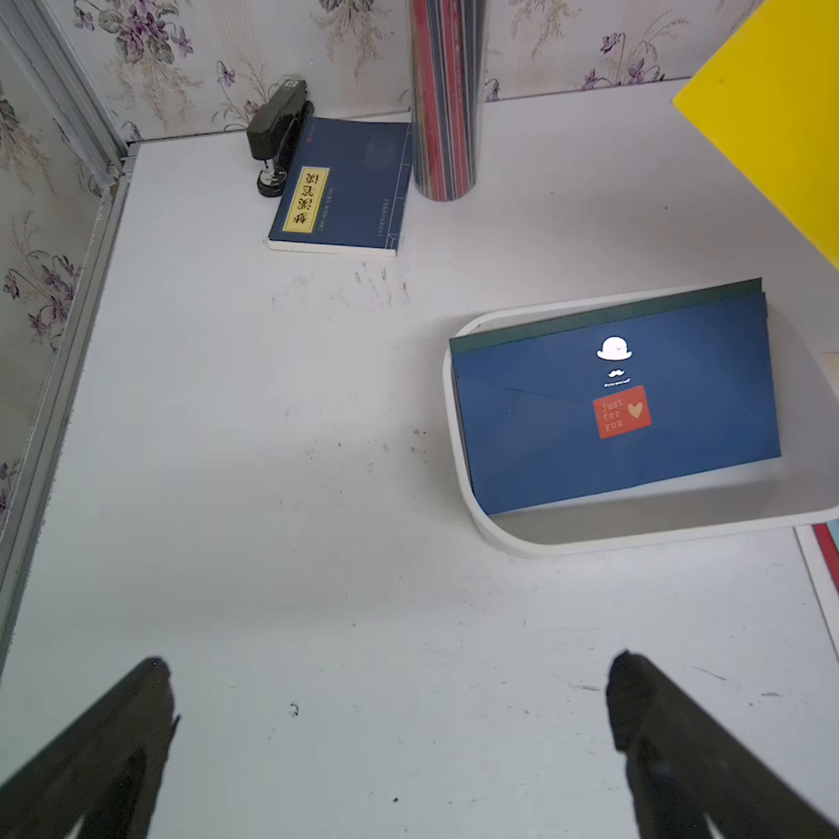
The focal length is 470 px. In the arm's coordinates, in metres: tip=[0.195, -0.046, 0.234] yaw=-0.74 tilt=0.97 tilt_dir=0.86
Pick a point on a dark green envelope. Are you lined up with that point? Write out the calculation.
Dark green envelope: at (612, 312)
Where the gripper would land if lowered straight down: (421, 685)
Error right in the picture ≈ 0.130 m
Error up in the picture ≈ 0.197 m
Picture right, in the arm's axes = (cos(yaw), sin(yaw)) = (cos(-0.74), sin(-0.74)) = (0.738, -0.674)
Picture up, in the arm's axes = (-sin(yaw), cos(yaw)) = (0.674, 0.738)
Move = error right · picture right + error up · picture up = 0.130 · (0.738, -0.674) + 0.197 · (0.674, 0.738) = (0.229, 0.058) m
New position = tip + move = (0.195, -0.046) + (0.229, 0.058) = (0.424, 0.012) m
Length of the move = √(0.229² + 0.058²) = 0.236 m
Lined up (within 0.02 m)? 0.236 ≥ 0.02, so no
